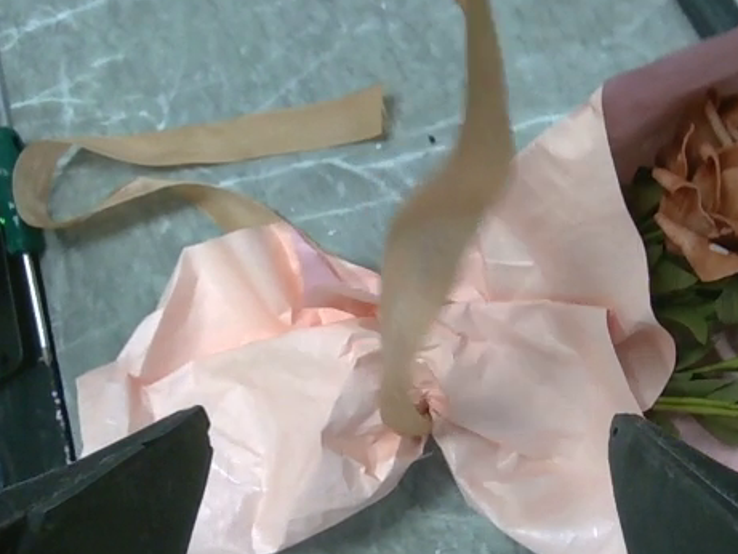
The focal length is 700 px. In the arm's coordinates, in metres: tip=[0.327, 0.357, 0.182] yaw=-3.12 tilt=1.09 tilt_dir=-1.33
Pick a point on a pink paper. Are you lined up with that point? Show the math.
Pink paper: pixel (548, 353)
Where the gripper would land if lowered straight down: (549, 445)
Error right in the image: about 0.003 m
Error up in the image: about 0.034 m
Image right, in the arm's axes = (cos(yaw), sin(yaw)) = (cos(-3.12), sin(-3.12)) = (-1.000, -0.022)
Image up, in the arm's axes = (-sin(yaw), cos(yaw)) = (0.022, -1.000)
Move = error right * image right + error up * image up = 0.003 * (-1.000, -0.022) + 0.034 * (0.022, -1.000) = (-0.002, -0.034) m
Goal = tip + move = (0.327, 0.357) + (-0.002, -0.034) = (0.325, 0.323) m
Length of the move = sqrt((-0.002)^2 + (-0.034)^2) = 0.034 m
Lined up (within 0.02 m)? 0.034 >= 0.02, so no
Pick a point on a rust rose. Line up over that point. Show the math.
Rust rose: pixel (727, 223)
Where the gripper would land if lowered straight down: (549, 445)
Error right in the image: about 0.067 m
Error up in the image: about 0.065 m
Image right, in the arm's axes = (cos(yaw), sin(yaw)) = (cos(-3.12), sin(-3.12)) = (-1.000, -0.022)
Image up, in the arm's axes = (-sin(yaw), cos(yaw)) = (0.022, -1.000)
Move = error right * image right + error up * image up = 0.067 * (-1.000, -0.022) + 0.065 * (0.022, -1.000) = (-0.066, -0.066) m
Goal = tip + move = (0.327, 0.357) + (-0.066, -0.066) = (0.261, 0.291) m
Length of the move = sqrt((-0.066)^2 + (-0.066)^2) = 0.093 m
Lined up before moving (within 0.02 m)? 0.093 >= 0.02, so no
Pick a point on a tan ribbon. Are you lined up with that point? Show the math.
Tan ribbon: pixel (247, 136)
Where the gripper would land if lowered straight down: (549, 445)
Error right in the image: about -0.175 m
Error up in the image: about 0.175 m
Image right, in the arm's axes = (cos(yaw), sin(yaw)) = (cos(-3.12), sin(-3.12)) = (-1.000, -0.022)
Image up, in the arm's axes = (-sin(yaw), cos(yaw)) = (0.022, -1.000)
Move = error right * image right + error up * image up = -0.175 * (-1.000, -0.022) + 0.175 * (0.022, -1.000) = (0.179, -0.171) m
Goal = tip + move = (0.327, 0.357) + (0.179, -0.171) = (0.506, 0.186) m
Length of the move = sqrt(0.179^2 + (-0.171)^2) = 0.248 m
Lined up (within 0.02 m)? 0.248 >= 0.02, so no
